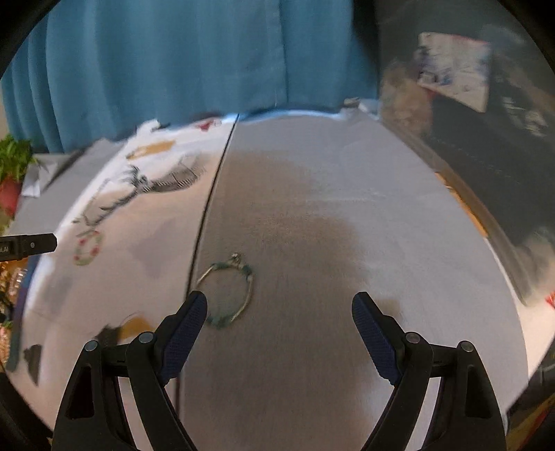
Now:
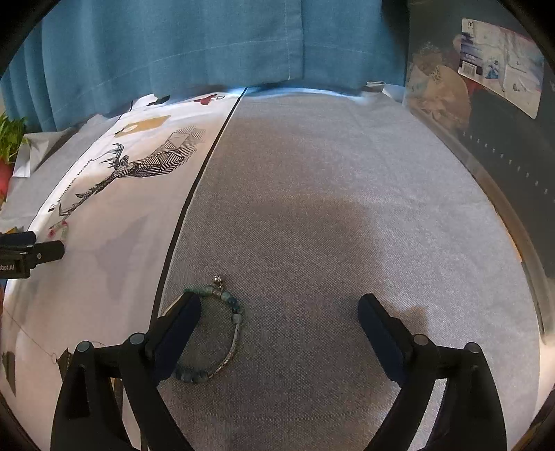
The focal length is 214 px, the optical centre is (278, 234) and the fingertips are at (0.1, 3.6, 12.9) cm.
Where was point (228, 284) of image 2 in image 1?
[242, 258]
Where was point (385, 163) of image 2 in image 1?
[360, 168]
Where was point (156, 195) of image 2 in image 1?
[178, 205]
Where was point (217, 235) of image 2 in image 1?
[231, 228]
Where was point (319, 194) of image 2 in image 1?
[305, 196]
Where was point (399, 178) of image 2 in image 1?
[373, 179]
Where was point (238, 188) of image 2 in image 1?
[243, 196]
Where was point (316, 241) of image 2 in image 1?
[304, 229]
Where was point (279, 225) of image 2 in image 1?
[275, 220]
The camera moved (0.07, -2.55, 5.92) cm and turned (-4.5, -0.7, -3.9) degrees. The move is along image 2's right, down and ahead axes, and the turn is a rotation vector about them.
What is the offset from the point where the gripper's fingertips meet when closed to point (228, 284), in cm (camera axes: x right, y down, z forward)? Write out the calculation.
Match in image 1: (242, 258)
Lens distortion: small
With the camera's turn undone = (242, 258) rotated by (4.5, 0.7, 3.9) degrees = (244, 239)
Parallax in y = 239 − 284 = -45 px
Pixels from centre = 239 − 234 = 5 px
Depth = (focal length × move down − pixels from centre × move ahead) / parallax = (214 × (-2.55) − 5 × 5.92) / (-45) = (-545.7 − 29.6) / (-45) = -575.3 / (-45) = 12.8 cm
Right of the camera ≈ -3.1 cm
Down from the camera ≈ 3.1 cm
Offset = (right, down, depth) − fingertips = (-3.1, 3.1, 12.8) − (0.1, 3.6, 12.9) = (-3.2, -0.5, -0.1) cm
Would the fingertips close on that exact spot? maybe
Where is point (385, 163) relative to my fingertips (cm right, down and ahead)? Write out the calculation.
Match in image 1: (360, 168)
Lens distortion: too large to triangulate
Depth ≈ 20.5 cm
Right of the camera ≈ 11.8 cm
Down from the camera ≈ -7.8 cm
Offset = (right, down, depth) − fingertips = (11.8, -7.8, 20.5) − (0.1, 3.6, 12.9) = (11.7, -11.4, 7.6) cm
Would the fingertips close on that exact spot? no
